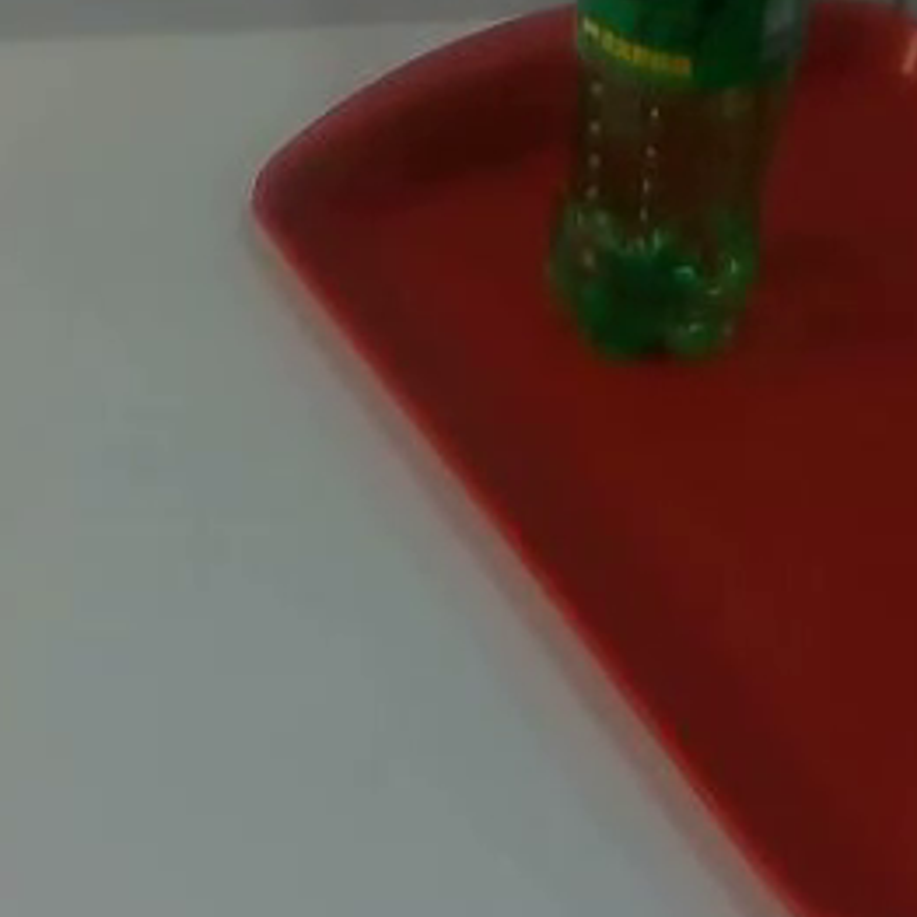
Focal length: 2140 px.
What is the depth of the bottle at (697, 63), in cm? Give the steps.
Physical size ≈ 5.6 cm
Endpoints: (578, 49), (789, 75)
Apparent size = sqrt((789 - 578)^2 + (75 - 49)^2) = 213 px
Depth = focal length * physical size / apparent size = 2140 * 5.6 / 213 = 56.3 cm
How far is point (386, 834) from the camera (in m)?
0.512
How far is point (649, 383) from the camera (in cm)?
62.8
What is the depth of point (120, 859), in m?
0.505
